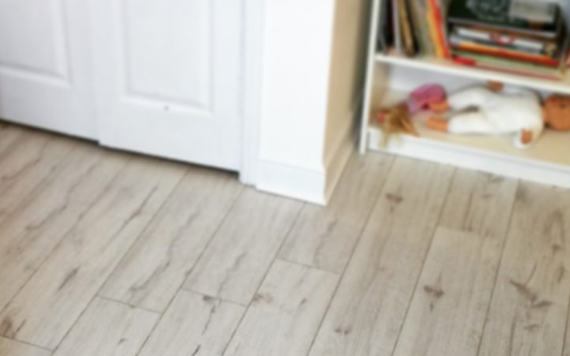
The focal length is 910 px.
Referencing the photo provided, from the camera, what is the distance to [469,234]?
2.53 metres

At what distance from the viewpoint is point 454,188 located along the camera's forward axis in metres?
2.71

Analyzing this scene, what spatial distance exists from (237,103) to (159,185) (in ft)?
1.12

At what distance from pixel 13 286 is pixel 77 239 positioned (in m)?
0.24

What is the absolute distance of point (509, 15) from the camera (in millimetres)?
2689

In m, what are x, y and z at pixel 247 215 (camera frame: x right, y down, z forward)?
(-0.11, 0.11, 2.56)

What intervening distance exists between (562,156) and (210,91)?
3.44ft

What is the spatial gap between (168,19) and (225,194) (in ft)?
1.72

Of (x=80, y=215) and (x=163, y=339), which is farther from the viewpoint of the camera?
(x=80, y=215)

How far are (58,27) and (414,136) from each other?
111 cm

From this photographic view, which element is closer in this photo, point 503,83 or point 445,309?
point 445,309

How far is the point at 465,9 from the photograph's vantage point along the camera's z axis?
8.93 feet

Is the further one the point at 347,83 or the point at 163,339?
the point at 347,83

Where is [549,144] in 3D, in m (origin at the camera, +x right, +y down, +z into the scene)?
(0.79, -0.10, 2.78)

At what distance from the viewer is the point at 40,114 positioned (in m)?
2.82

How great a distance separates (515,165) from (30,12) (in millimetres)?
1501

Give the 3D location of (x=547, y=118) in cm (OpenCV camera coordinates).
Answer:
(80, -18, 283)

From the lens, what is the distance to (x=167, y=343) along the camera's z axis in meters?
2.12

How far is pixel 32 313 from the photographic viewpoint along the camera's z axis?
2174 mm

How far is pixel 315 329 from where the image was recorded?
218cm

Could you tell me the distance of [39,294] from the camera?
2235 mm
